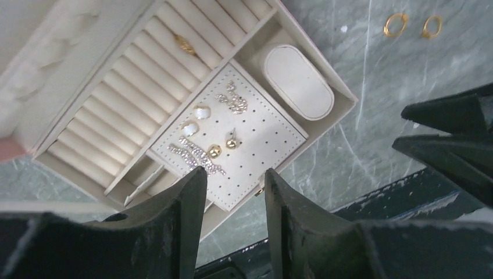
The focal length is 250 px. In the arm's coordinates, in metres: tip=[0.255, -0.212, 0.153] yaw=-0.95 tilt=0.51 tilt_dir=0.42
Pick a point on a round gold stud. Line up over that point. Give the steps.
Round gold stud: at (214, 150)
Where the gripper would land: (230, 128)
Offset right in the picture ≈ -0.015 m
Offset up in the picture ≈ -0.020 m
Picture right, in the arm's axes = (cos(yaw), sin(yaw)) = (cos(-0.95), sin(-0.95)) = (0.582, -0.813)
Picture up, in the arm's axes = (-sin(yaw), cos(yaw)) = (0.813, 0.582)
Move = offset right · picture right + offset up · picture up = -0.015 · (0.582, -0.813) + (-0.020) · (0.813, 0.582) = (-0.025, 0.001) m
Target = tip + move = (0.255, -0.212) + (-0.025, 0.001) = (0.230, -0.211) m
Length of the move = √((-0.025)² + 0.001²) = 0.025 m
Lined up before the move (within 0.02 m)? 0.025 ≥ 0.02, so no
